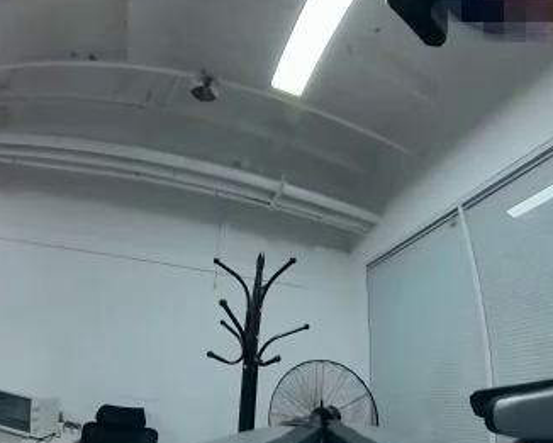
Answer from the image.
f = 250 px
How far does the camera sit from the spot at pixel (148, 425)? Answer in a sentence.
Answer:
Seen from the camera, the spot at pixel (148, 425) lies at a depth of 138.9 cm.
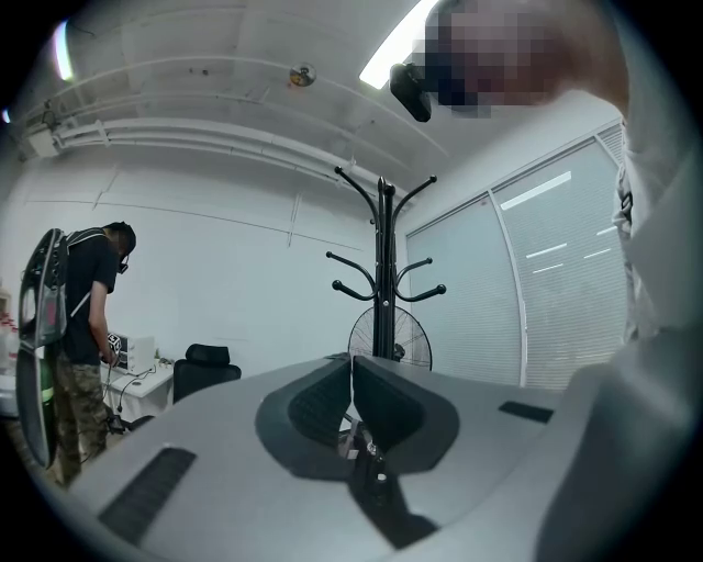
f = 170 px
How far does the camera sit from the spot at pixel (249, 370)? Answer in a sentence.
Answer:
Seen from the camera, the spot at pixel (249, 370) lies at a depth of 117.2 cm.
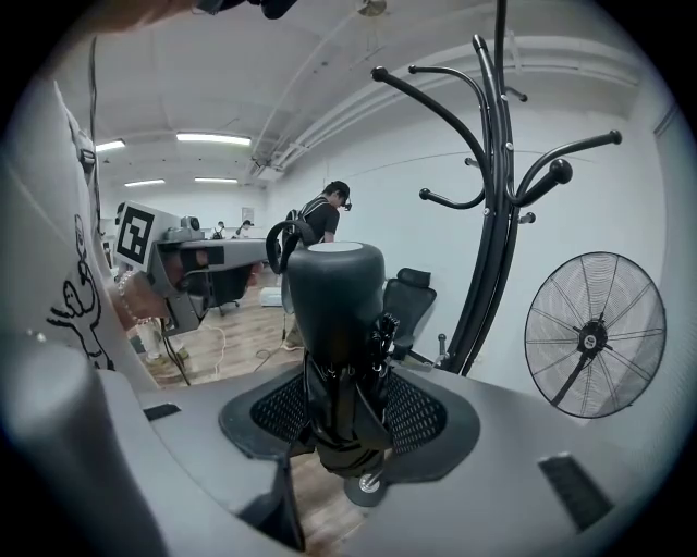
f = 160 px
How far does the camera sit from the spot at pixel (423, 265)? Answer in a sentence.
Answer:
Seen from the camera, the spot at pixel (423, 265) lies at a depth of 154.0 cm.
